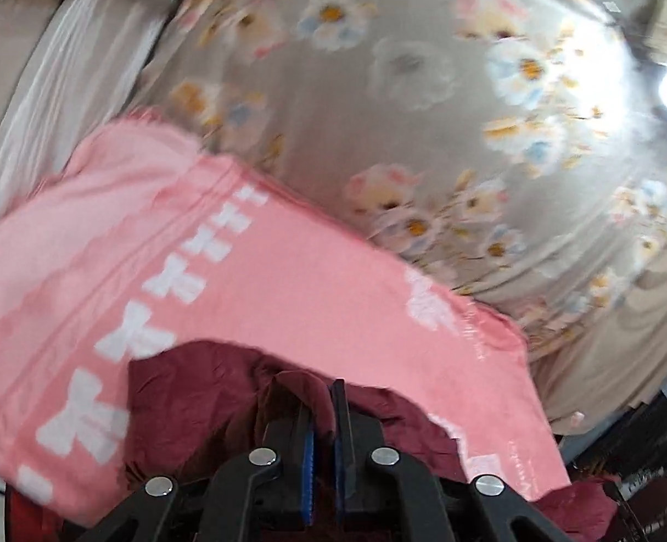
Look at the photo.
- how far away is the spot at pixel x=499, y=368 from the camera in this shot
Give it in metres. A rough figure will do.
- Depth: 0.96 metres.
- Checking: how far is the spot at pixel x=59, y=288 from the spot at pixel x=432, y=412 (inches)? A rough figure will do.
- About 28 inches, straight-line.
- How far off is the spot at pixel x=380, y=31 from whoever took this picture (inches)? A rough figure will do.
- It's about 26 inches away.
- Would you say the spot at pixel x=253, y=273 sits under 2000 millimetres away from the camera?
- yes
